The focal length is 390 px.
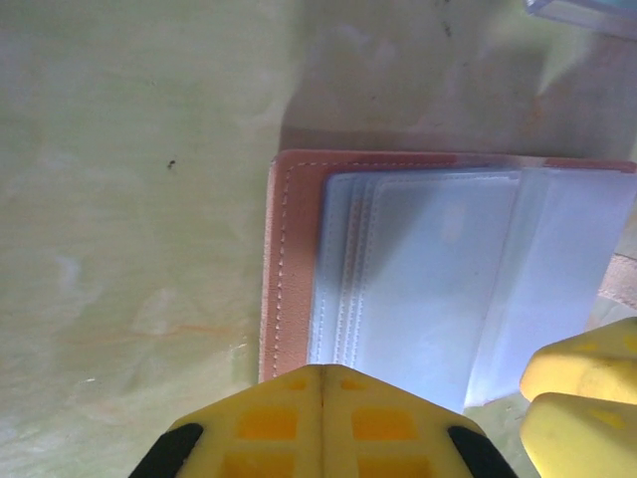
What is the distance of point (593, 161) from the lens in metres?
0.14

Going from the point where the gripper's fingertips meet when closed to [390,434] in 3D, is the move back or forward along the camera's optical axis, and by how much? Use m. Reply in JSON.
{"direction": "back", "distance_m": 0.029}

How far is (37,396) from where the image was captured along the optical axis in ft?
0.26

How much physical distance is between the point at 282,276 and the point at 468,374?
8.4cm

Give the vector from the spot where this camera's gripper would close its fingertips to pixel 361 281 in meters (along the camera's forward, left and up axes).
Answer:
(0.006, -0.010, 0.019)

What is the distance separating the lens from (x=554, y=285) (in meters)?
0.15

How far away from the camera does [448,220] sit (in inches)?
4.23

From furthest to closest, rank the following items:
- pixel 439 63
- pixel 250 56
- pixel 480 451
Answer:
pixel 439 63 > pixel 250 56 > pixel 480 451

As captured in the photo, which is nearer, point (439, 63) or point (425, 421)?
point (425, 421)

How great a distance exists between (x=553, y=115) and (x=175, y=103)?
0.13 meters

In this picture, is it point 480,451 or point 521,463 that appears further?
point 521,463

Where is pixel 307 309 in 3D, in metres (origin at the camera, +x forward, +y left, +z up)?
(0.102, 0.003, -0.018)

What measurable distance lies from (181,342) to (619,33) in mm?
179

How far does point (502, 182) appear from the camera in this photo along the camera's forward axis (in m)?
0.11

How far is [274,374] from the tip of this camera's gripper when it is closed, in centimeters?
1.8

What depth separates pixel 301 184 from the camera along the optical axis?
0.09 metres

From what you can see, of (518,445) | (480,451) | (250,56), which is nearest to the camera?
(480,451)

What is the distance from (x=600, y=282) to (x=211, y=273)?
0.16 metres

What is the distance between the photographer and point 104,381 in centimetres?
8.7

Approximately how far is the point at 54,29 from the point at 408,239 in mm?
85

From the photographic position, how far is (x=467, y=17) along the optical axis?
10.4 centimetres

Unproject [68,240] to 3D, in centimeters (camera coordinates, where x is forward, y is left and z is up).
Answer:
(7.4, 4.8, 0.0)

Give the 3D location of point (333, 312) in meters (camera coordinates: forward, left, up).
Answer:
(0.102, -0.004, -0.019)

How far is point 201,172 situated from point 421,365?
0.290ft

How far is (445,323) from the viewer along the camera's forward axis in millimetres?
121

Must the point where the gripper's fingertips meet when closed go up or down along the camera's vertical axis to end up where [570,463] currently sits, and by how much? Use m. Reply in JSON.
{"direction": "down", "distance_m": 0.018}

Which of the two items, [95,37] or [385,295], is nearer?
[95,37]
